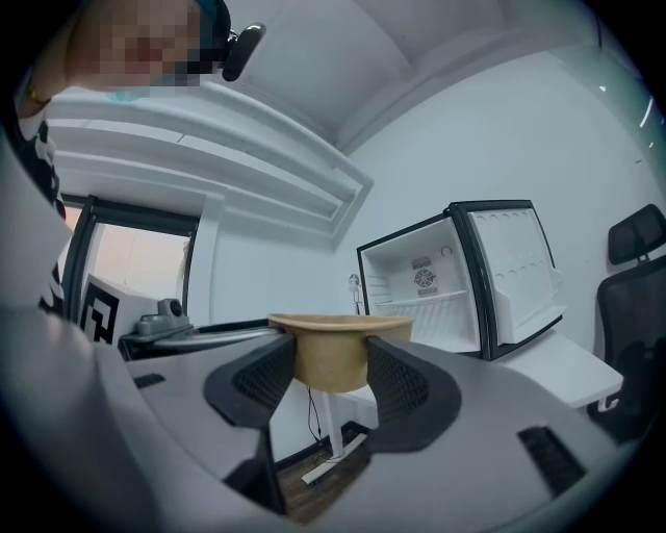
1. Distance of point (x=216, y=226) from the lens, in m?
0.754 m.
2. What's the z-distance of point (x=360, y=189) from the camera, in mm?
1228 mm.
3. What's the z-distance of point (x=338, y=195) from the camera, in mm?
1239 mm.
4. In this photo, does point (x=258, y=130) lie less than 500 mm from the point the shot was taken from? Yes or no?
No.
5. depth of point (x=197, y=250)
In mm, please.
661 mm.
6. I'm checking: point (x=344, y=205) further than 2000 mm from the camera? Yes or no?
No.
